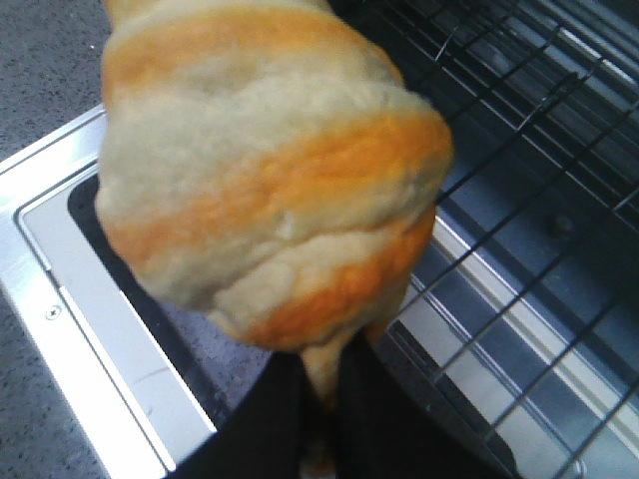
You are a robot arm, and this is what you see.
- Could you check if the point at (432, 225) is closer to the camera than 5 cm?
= Nope
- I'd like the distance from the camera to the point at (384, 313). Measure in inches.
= 4.5
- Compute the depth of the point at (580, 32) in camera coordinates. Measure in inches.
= 10.8
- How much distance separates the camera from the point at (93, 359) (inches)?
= 8.2
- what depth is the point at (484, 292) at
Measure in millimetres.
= 225
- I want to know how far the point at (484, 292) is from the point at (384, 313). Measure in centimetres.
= 12.7
